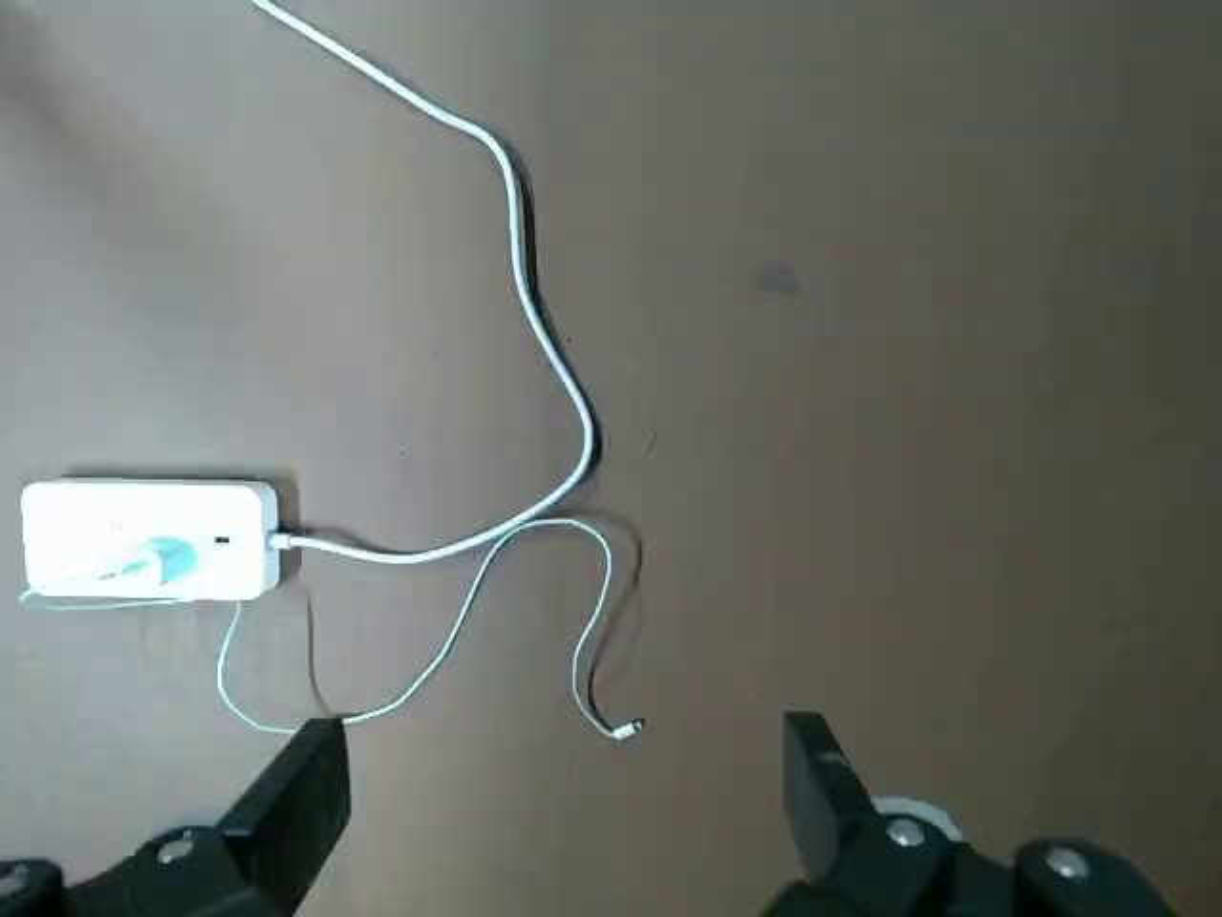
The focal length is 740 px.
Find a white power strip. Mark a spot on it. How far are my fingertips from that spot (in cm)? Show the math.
Where the fingertips would meet: at (573, 720), depth ≈ 15.6 cm
White power strip: at (104, 539), depth ≈ 55.2 cm
Forward = object depth - fingertip depth = 55.2 - 15.6 = 39.6 cm
Right of the fingertips ≈ -37.5 cm
Down from the fingertips ≈ 0.4 cm
Straight-line distance = √(forward² + right² + down²) = √(39.6² + (-37.5)² + 0.4²) = 54.5 cm
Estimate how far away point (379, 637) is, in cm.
58.8
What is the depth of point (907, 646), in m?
0.587
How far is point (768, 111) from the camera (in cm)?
54.2
